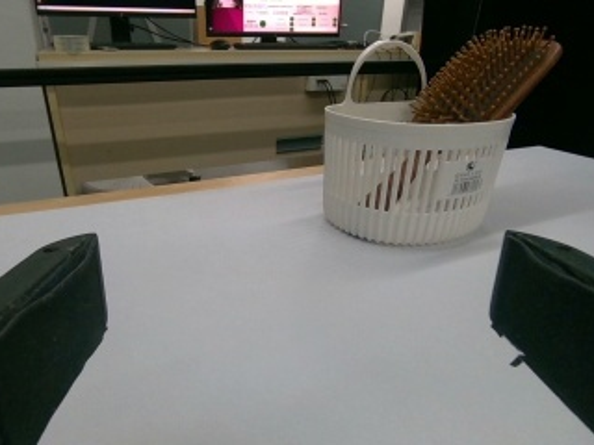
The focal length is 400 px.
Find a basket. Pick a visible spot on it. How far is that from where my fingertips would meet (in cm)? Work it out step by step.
Where the fingertips would meet: pixel (289, 249), depth ≈ 11.4 cm
Basket: pixel (411, 171), depth ≈ 30.2 cm
Forward = object depth - fingertip depth = 30.2 - 11.4 = 18.8 cm
Right of the fingertips ≈ 10.8 cm
Down from the fingertips ≈ -4.6 cm
Distance = sqrt(forward^2 + right^2 + down^2) = sqrt(18.8^2 + 10.8^2 + (-4.6)^2) = 22.2 cm
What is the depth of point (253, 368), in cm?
21.1
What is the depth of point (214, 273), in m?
0.298
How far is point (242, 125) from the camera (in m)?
1.540
